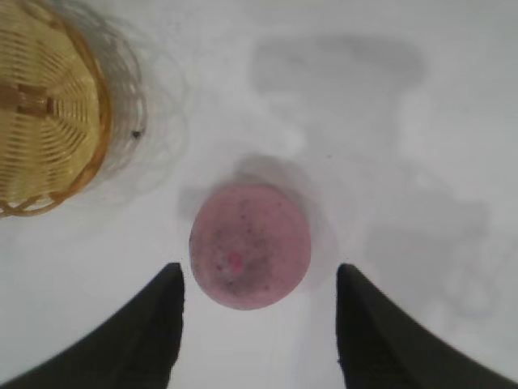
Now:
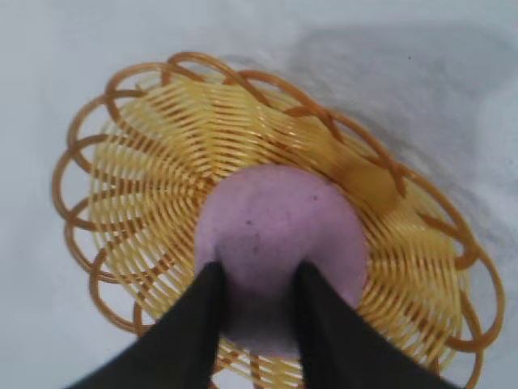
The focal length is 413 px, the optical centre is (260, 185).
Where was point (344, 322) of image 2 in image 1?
on the gripper
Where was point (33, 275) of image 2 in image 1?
out of view
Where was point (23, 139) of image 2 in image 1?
out of view
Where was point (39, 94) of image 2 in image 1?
out of view
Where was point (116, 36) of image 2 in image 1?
out of view
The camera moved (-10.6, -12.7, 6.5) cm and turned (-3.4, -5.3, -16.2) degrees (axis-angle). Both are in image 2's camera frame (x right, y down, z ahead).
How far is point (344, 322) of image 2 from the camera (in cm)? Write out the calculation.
Match in image 1: it moves with the camera, so can't triangulate
Estimated depth ≈ 8.8 cm
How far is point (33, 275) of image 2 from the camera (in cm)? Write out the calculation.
Match in image 1: out of view, so can't triangulate
Estimated depth ≈ 26.3 cm
